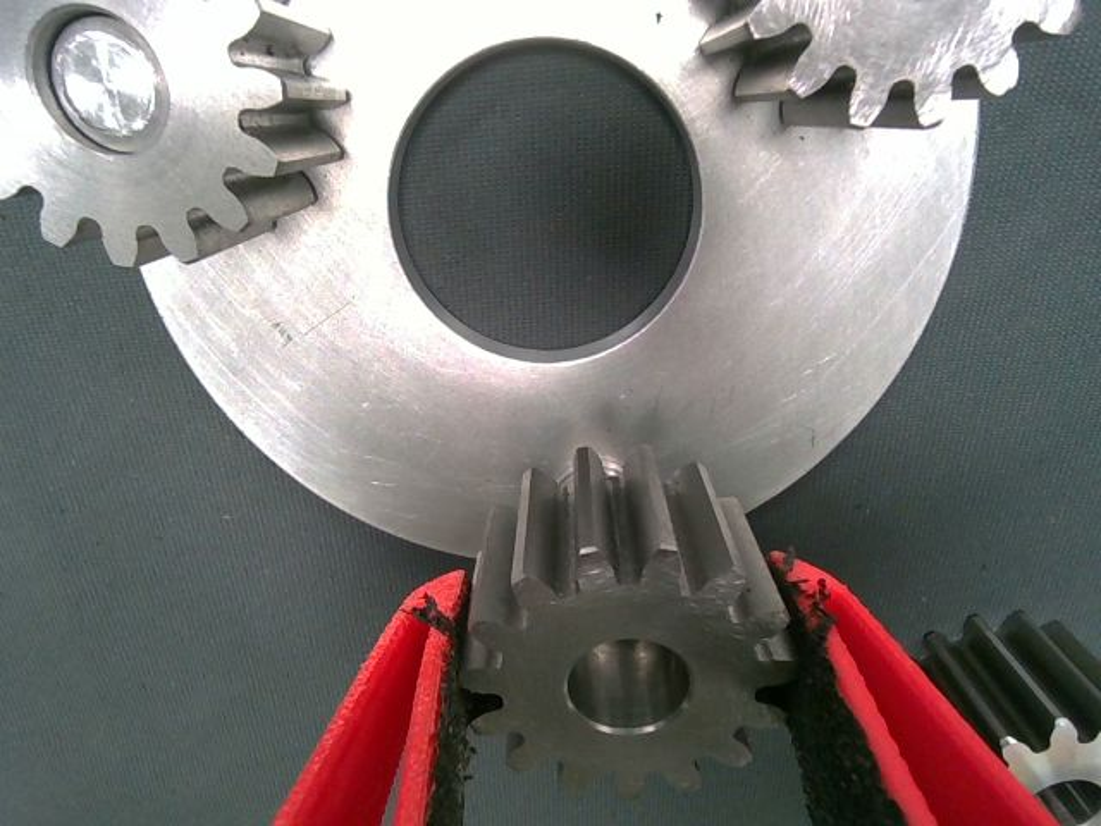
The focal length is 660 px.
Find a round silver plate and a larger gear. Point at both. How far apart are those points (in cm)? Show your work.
Round silver plate: at (399, 413), depth ≈ 12.0 cm
Larger gear: at (628, 615), depth ≈ 7.4 cm
Difference in the image plane ≈ 4.3 cm
Depth difference = 12.0 − 7.4 = 4.6 cm
Straight-line distance = √(difference in the image plane² + depth difference²) = √(4.3² + 4.6²) = 6.3 cm
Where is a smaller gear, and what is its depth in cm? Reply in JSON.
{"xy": [862, 64], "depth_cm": 7.3}
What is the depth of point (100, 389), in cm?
12.6
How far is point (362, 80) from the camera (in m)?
0.098
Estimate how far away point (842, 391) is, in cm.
11.9
